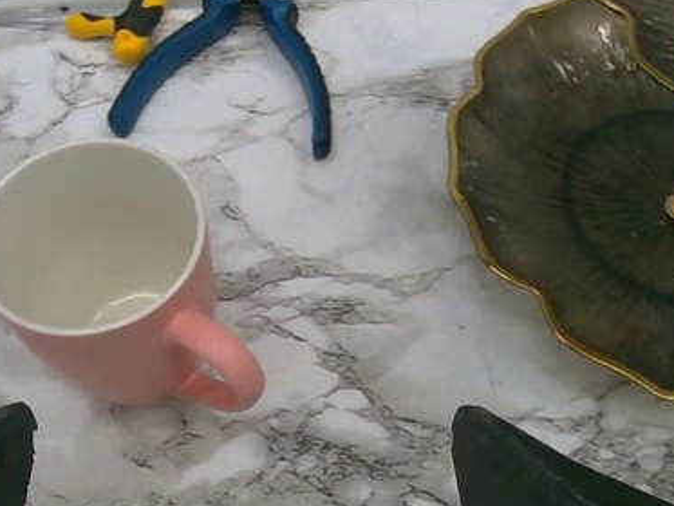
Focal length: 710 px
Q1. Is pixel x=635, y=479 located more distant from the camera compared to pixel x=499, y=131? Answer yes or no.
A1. No

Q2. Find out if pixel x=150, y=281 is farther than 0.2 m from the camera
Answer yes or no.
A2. Yes

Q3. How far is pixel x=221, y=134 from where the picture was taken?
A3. Around 0.400 m

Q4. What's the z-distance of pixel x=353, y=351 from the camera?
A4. Around 0.334 m

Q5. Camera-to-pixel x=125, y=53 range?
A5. Around 0.411 m

